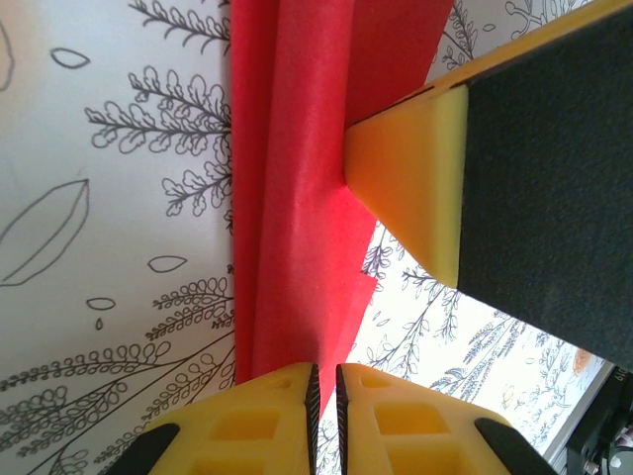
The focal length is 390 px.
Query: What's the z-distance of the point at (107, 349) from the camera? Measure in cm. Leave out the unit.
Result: 7.2
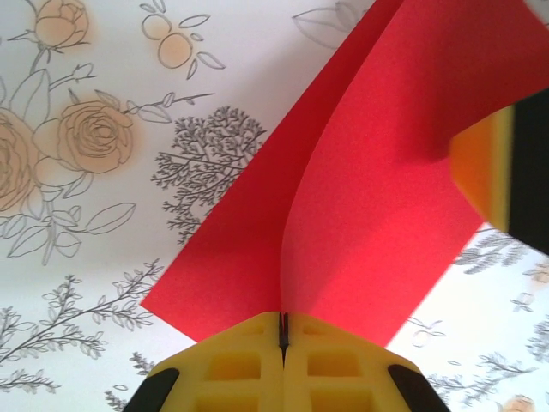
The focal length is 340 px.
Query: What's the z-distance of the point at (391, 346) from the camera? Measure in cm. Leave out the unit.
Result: 14.8
